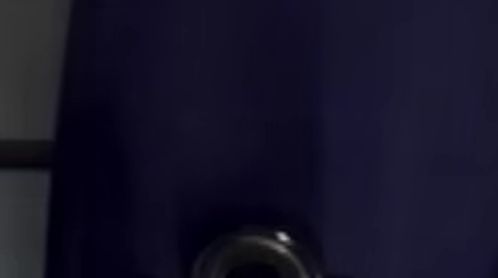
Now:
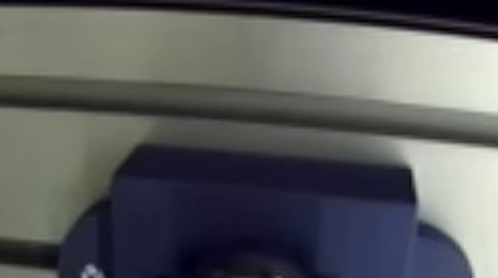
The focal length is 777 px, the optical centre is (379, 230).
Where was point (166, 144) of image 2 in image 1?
out of view
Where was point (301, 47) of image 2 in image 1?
out of view
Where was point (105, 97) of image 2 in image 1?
out of view
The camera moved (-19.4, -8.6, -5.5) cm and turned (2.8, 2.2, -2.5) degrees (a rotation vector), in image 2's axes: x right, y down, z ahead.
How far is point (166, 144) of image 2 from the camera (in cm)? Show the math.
Match in image 1: out of view, so can't triangulate
Depth: about 20.1 cm
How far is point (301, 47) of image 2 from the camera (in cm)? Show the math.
Match in image 1: out of view, so can't triangulate
Depth: about 19.2 cm
